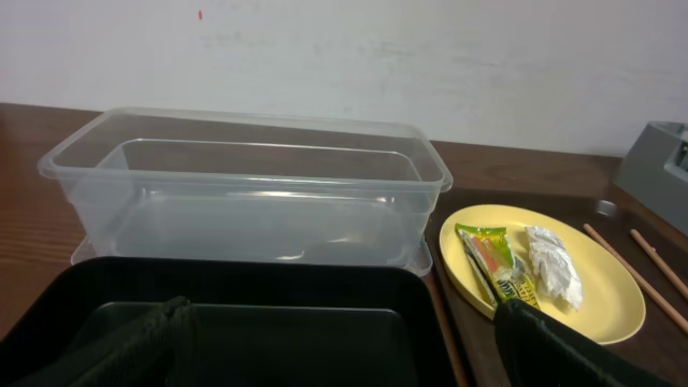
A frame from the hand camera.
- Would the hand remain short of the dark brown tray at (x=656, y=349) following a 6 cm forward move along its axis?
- Yes
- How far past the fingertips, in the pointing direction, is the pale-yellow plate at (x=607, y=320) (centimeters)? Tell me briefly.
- 15.4 cm more.
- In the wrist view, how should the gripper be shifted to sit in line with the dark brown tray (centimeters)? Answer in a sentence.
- Shift 25.8 cm to the right and 17.1 cm down.
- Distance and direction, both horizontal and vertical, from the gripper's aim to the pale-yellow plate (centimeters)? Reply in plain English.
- 23.1 cm to the right and 16.2 cm down in the tool frame.
